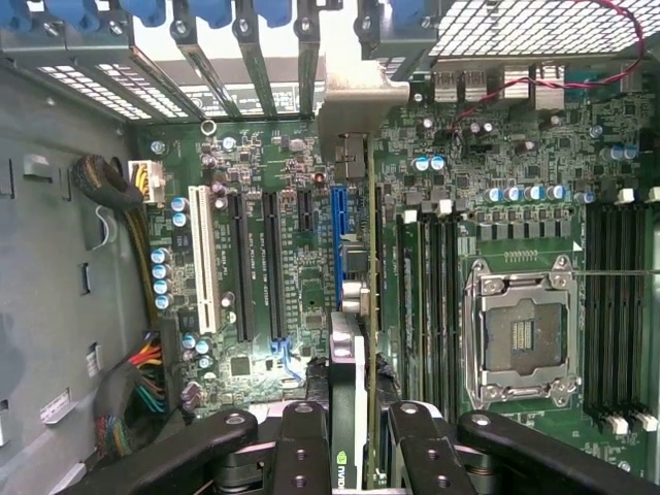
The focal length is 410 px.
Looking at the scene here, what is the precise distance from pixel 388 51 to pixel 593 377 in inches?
10.00

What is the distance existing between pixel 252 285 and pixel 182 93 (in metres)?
0.12

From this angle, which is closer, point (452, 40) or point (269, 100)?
point (452, 40)

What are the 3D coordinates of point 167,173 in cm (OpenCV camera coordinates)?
(-9.7, -4.7, 24.3)

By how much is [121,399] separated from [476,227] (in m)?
0.22

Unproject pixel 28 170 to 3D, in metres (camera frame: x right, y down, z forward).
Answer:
(-0.115, -0.031, 0.153)

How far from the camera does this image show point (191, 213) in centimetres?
23.5

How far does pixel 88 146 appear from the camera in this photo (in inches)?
7.74

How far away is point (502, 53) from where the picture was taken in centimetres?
20.9

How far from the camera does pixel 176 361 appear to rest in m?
0.24

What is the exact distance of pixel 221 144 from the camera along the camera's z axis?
0.24 m

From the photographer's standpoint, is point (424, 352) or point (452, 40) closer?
point (452, 40)

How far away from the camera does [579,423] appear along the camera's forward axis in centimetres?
27.5

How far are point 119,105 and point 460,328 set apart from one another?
0.760ft

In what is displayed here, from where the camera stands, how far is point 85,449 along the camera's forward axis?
17.8 cm

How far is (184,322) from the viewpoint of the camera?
0.25 metres

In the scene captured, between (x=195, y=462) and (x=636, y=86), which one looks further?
(x=636, y=86)
